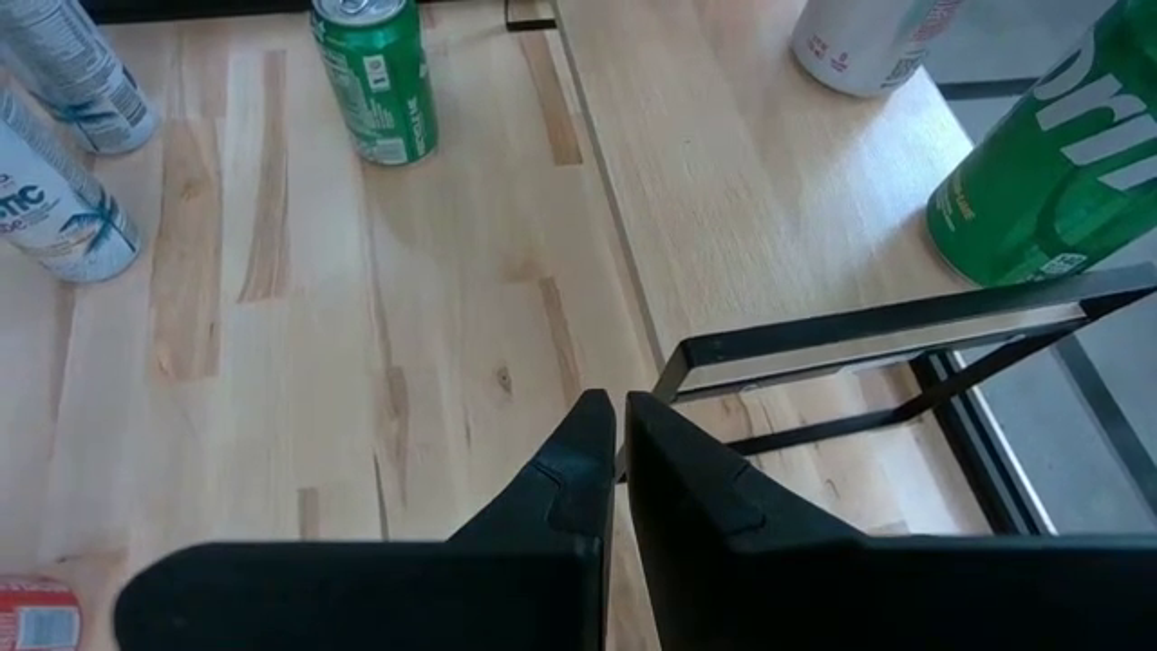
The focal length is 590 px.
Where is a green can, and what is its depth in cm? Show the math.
Pixel: (367, 29)
Opposite edges: (333, 86), (428, 69)
Span in pixels = √((428 - 333)² + (86 - 69)²) = 97 px
True span ≈ 6.0 cm
Depth = focal length · true span / span in pixels = 590 · 6.0 / 97 = 36.5 cm
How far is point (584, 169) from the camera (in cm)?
45.7
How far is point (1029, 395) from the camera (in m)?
1.341
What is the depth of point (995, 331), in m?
0.241
